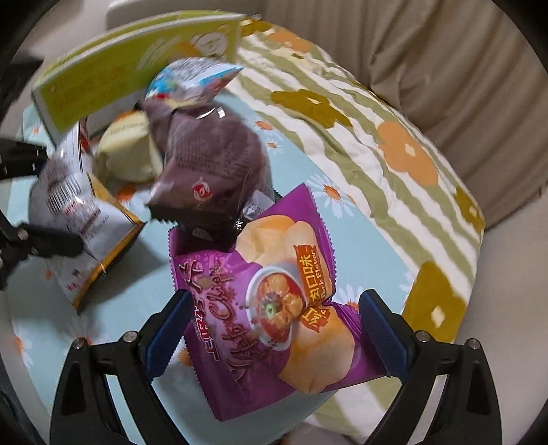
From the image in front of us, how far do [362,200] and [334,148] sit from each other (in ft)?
0.572

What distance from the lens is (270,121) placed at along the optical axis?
0.521 metres

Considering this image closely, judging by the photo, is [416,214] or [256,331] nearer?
[256,331]

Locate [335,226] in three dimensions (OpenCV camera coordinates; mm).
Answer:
(62, -7, 204)

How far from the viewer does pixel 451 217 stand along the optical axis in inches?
20.68

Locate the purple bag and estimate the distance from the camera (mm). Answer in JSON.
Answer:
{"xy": [260, 308], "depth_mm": 89}

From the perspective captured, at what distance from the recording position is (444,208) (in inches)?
20.89

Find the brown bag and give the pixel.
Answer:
(209, 171)

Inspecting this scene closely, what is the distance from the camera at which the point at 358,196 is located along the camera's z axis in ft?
1.580

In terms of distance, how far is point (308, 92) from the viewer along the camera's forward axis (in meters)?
0.648

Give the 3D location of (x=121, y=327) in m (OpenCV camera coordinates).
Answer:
(-0.121, 0.075, 0.121)

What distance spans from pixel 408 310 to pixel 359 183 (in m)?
0.334

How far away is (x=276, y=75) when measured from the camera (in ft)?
2.312

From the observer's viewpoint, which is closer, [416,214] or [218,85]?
[218,85]

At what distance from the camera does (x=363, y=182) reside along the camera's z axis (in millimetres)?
504

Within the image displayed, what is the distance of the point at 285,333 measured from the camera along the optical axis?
89 mm

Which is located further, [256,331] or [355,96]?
[355,96]

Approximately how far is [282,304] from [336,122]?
64.6cm

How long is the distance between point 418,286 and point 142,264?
52.4 centimetres
